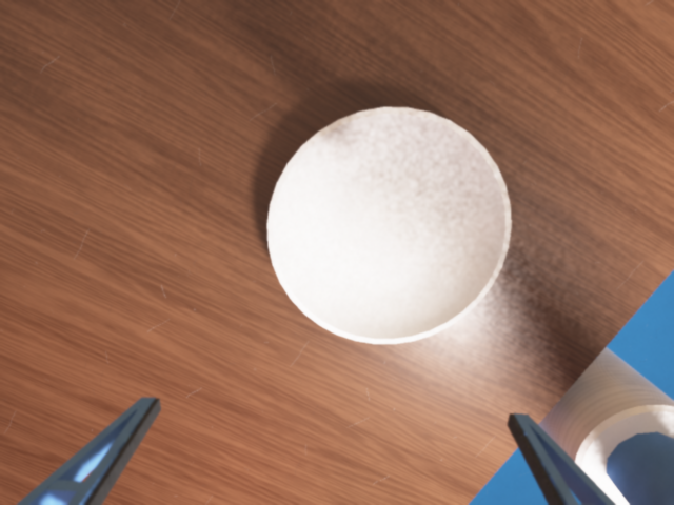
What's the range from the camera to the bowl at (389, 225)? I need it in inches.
~9.4 in
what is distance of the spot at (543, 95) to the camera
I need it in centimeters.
~22.1 cm
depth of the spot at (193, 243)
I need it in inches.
~9.7 in
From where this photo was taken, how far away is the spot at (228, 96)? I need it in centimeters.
~22.2 cm
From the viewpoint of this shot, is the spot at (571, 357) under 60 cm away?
yes
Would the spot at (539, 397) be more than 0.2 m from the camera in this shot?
yes
